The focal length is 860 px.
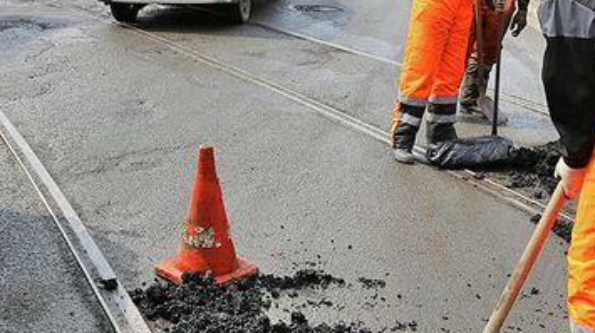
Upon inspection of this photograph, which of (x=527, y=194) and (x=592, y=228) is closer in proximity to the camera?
(x=592, y=228)

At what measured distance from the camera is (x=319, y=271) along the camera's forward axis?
4.52 m

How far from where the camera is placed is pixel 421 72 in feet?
20.3

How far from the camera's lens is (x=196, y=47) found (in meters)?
10.6

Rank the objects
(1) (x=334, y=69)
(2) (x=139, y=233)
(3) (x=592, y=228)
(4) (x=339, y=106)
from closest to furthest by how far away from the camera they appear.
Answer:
(3) (x=592, y=228) → (2) (x=139, y=233) → (4) (x=339, y=106) → (1) (x=334, y=69)

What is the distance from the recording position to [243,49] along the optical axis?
10.7 meters

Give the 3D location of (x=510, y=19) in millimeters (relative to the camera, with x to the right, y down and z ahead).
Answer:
(1859, -1290, 7438)

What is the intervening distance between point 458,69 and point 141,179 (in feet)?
7.92

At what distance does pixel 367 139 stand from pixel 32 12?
7.84m

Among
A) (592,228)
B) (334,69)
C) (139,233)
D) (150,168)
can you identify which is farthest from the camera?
(334,69)

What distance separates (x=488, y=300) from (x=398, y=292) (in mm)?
456

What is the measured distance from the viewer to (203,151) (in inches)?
171

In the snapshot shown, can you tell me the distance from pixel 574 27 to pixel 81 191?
12.4 ft

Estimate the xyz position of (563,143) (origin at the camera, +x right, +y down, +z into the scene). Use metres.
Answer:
(0.92, -0.08, 2.92)

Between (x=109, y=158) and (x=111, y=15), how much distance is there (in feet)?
22.7

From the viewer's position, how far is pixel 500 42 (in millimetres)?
6946

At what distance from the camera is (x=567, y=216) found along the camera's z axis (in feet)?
17.7

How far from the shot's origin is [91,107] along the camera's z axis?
25.6 ft

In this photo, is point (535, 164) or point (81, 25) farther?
point (81, 25)

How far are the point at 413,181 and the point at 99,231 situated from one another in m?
2.21

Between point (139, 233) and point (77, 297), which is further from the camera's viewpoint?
point (139, 233)

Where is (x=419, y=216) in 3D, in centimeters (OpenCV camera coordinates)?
(77, 32, 541)

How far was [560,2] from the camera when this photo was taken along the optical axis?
110 inches
